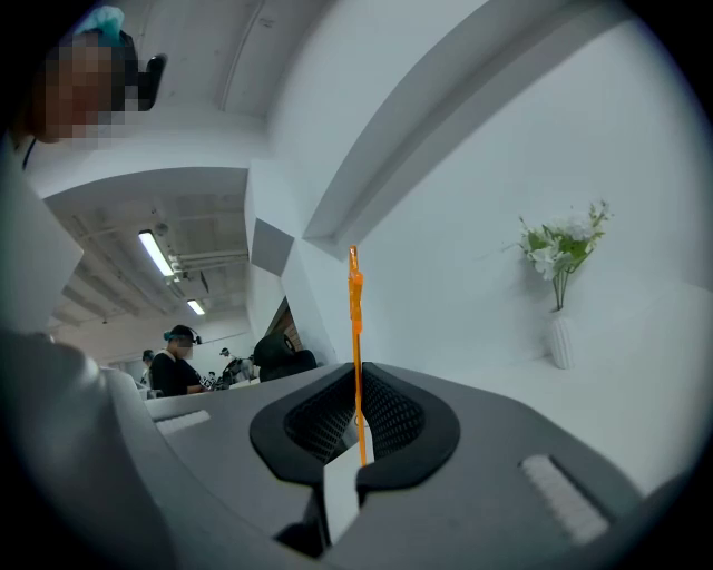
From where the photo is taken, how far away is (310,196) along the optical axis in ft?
2.044

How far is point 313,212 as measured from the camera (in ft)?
2.013

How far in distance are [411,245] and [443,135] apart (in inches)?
13.54

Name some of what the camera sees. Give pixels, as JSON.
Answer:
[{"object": "stick", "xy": [357, 324]}]

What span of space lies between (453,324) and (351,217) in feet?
1.861

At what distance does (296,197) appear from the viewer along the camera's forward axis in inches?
28.47

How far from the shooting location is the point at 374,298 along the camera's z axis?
67.0cm

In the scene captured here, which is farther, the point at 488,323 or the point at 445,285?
the point at 445,285

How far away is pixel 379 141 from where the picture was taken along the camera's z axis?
42.0 cm

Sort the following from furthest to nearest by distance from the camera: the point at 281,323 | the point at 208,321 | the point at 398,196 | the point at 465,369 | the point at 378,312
the point at 208,321 → the point at 281,323 → the point at 378,312 → the point at 398,196 → the point at 465,369

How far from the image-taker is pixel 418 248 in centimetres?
49.3

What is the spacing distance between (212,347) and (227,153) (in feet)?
19.140

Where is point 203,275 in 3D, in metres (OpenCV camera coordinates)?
(-3.260, -0.128, 2.810)

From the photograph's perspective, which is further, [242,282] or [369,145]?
[242,282]

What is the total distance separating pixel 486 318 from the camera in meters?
0.365

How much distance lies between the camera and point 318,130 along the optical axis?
1.736 feet

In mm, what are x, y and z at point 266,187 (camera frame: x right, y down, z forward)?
(-486, -502, 765)

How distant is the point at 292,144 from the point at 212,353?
6.218m
